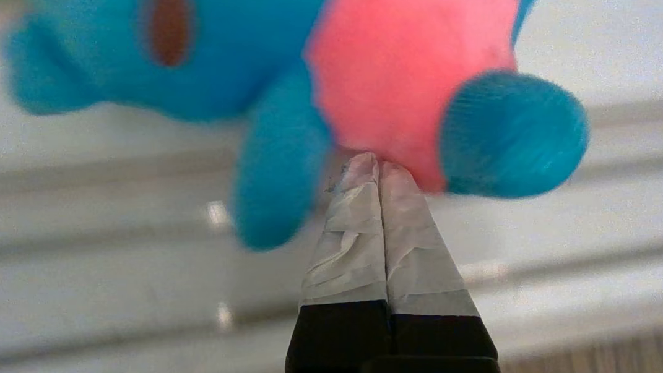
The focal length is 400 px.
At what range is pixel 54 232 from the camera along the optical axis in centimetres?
14.7

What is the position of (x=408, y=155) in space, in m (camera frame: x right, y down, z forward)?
(0.026, -0.010, 0.135)

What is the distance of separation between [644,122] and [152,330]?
9.07 inches

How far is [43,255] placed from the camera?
0.145 meters

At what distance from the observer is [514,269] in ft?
0.537

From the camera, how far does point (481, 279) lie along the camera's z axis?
0.162 m

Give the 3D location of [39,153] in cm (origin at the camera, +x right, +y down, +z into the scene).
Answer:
(-11.3, -1.3, 15.6)

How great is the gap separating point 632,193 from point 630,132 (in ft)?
0.099

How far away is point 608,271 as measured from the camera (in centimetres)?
16.8

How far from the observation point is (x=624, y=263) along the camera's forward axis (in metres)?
0.169

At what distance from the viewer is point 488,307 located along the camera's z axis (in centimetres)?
16.0

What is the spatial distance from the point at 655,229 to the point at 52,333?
244 millimetres

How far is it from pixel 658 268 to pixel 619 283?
0.065 ft

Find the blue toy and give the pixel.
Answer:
(311, 63)

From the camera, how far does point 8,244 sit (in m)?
0.145

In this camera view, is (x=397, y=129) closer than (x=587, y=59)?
Yes
